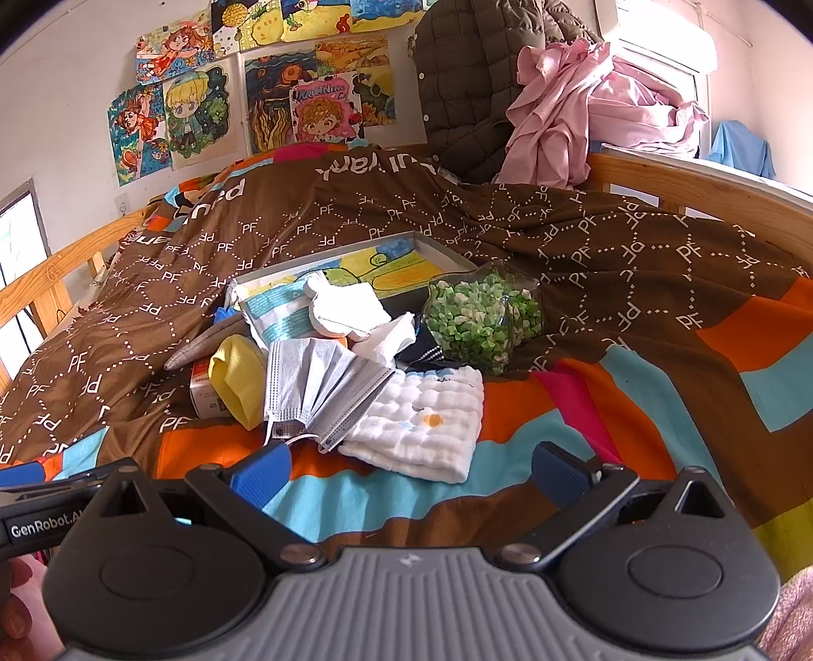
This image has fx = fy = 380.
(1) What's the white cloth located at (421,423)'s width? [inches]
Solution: Approximately 3.5 in.
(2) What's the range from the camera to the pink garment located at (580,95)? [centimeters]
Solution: Approximately 56.3 cm.
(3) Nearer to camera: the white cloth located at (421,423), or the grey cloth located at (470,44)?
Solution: The white cloth.
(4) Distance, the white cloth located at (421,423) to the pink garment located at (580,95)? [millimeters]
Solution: Approximately 706 mm.
